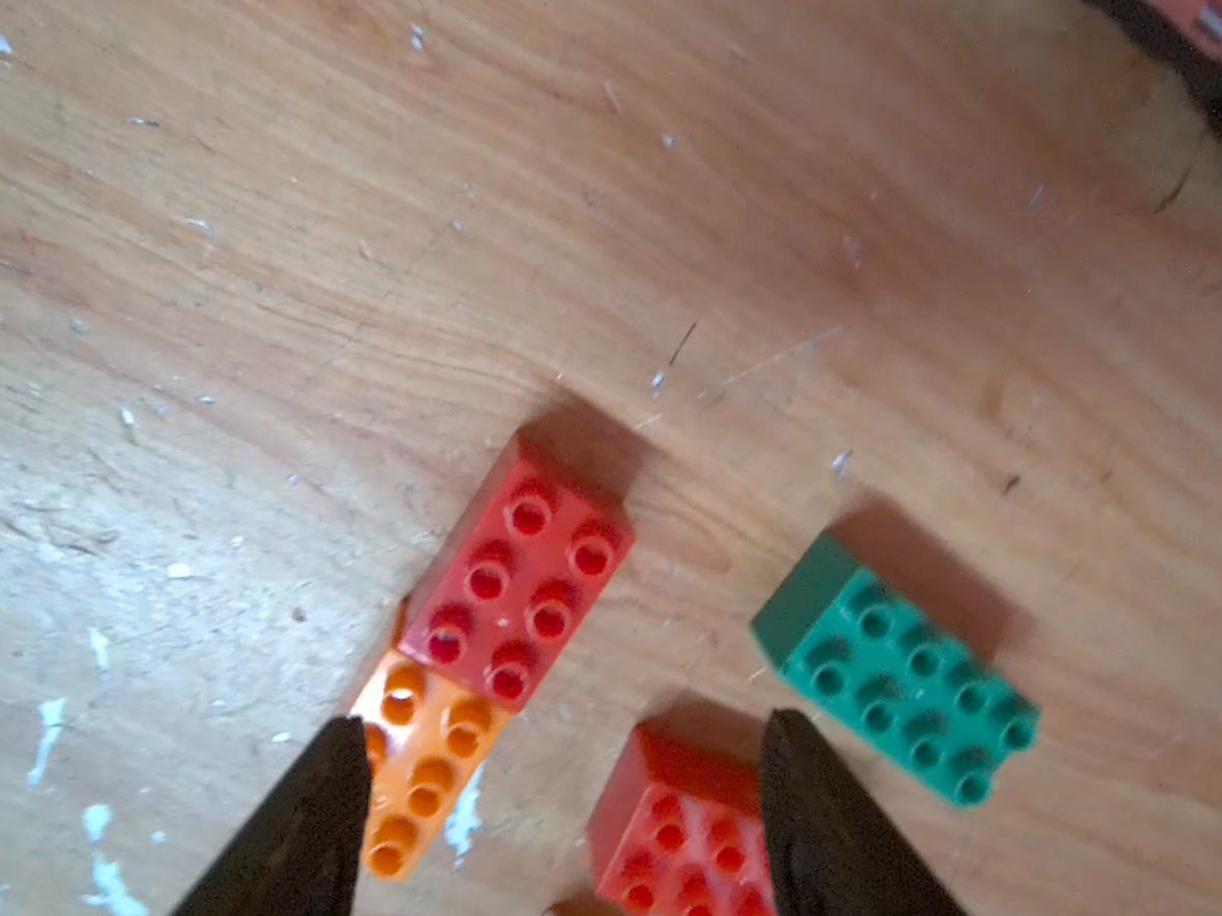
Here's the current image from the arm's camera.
- Looking from the camera, where would a wedge on the green brick at x=860, y=650 stop it from drifting sideways into the orange brick at x=433, y=728, right or left?
- left
- If a tool sweeps the orange brick at x=433, y=728 leftward in the camera image, does the orange brick at x=433, y=728 get closer to the green brick at x=860, y=650?
- no
